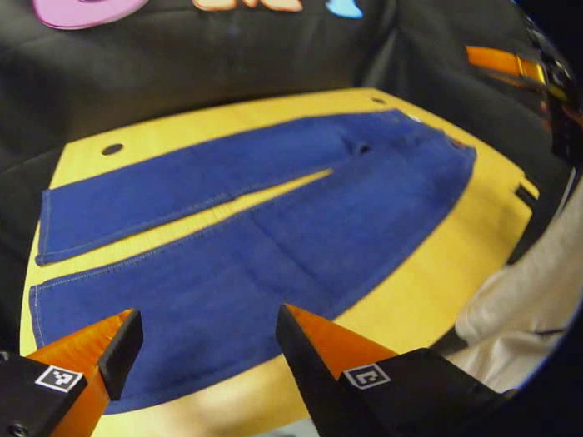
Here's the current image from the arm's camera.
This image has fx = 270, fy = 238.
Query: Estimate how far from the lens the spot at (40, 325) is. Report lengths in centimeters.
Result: 17cm.
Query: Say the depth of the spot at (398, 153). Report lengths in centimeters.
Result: 51cm.
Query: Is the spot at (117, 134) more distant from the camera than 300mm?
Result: Yes.
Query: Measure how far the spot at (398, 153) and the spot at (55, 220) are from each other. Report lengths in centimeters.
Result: 64cm.
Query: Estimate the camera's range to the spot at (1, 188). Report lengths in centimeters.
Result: 42cm.
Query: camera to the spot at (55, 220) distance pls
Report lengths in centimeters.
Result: 29cm.
